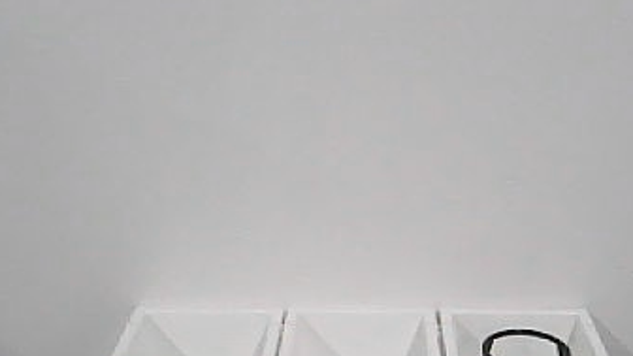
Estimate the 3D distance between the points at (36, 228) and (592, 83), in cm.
56.5
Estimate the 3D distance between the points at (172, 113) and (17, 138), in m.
0.155
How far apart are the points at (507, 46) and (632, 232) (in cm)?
22.7
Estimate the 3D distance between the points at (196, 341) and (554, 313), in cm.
37.2
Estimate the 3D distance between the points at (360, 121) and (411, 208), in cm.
10.0
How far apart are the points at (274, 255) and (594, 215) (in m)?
0.325
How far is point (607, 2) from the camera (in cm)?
84.3
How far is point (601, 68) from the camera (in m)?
0.868
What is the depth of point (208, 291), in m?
0.959
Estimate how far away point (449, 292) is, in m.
0.962
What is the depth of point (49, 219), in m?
0.928
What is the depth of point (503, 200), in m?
0.915
